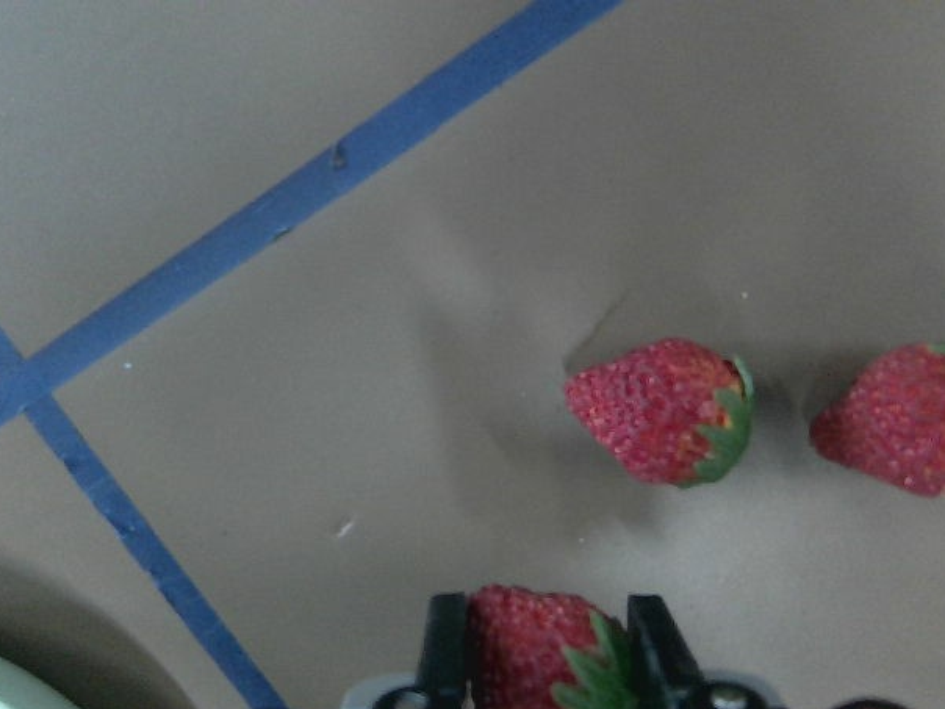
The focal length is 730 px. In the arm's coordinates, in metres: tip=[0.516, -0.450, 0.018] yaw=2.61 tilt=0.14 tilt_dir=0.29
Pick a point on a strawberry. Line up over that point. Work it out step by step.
Strawberry: at (908, 426)
Going straight down, the gripper lands at: (547, 639)
Gap right in the image: about 0.069 m
Gap up in the image: about 0.050 m
Image right, in the arm's axes = (cos(yaw), sin(yaw)) = (cos(2.61), sin(2.61)) = (-0.862, 0.507)
Image up, in the arm's axes = (-sin(yaw), cos(yaw)) = (-0.507, -0.862)
Move = gap right * image right + gap up * image up = 0.069 * (-0.862, 0.507) + 0.050 * (-0.507, -0.862) = (-0.085, -0.008) m
New position = tip + move = (0.516, -0.450) + (-0.085, -0.008) = (0.431, -0.458) m
Length of the move = sqrt((-0.085)^2 + (-0.008)^2) = 0.085 m
Lined up already (within 0.02 m)? 0.085 >= 0.02, so no
